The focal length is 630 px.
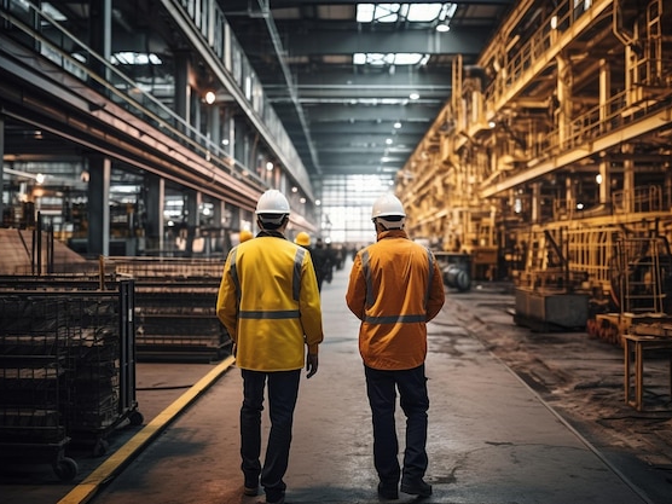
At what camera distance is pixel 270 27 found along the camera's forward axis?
24.4 meters

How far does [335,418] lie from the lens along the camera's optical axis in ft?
20.0

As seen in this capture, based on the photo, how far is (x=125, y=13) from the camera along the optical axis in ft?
72.1

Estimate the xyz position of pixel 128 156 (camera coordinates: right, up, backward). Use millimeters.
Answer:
(-5493, 2531, -16861)

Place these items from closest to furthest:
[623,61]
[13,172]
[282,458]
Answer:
[282,458] < [623,61] < [13,172]

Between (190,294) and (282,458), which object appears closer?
(282,458)

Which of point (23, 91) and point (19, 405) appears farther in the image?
point (23, 91)

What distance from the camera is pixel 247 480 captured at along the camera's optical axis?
13.5 feet

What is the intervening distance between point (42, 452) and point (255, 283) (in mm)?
1918

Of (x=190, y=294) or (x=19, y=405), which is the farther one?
(x=190, y=294)

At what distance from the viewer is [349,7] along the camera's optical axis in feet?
89.2

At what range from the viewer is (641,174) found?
24148 millimetres

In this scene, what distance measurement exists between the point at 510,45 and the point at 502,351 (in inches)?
724

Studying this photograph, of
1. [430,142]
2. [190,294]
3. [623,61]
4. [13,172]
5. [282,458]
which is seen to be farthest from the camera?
[430,142]

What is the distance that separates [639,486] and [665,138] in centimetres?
1470

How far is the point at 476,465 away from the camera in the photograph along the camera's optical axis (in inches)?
185

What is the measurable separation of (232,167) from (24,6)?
1008cm

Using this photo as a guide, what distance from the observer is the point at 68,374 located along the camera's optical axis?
4750 millimetres

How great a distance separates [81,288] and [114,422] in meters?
1.99

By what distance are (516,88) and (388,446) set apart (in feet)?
69.9

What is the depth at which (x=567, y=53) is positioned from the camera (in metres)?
19.7

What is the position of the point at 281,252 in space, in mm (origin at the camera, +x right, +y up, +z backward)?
(-357, 0, -4122)

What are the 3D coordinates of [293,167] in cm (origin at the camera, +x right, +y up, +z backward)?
(-344, 680, -5095)
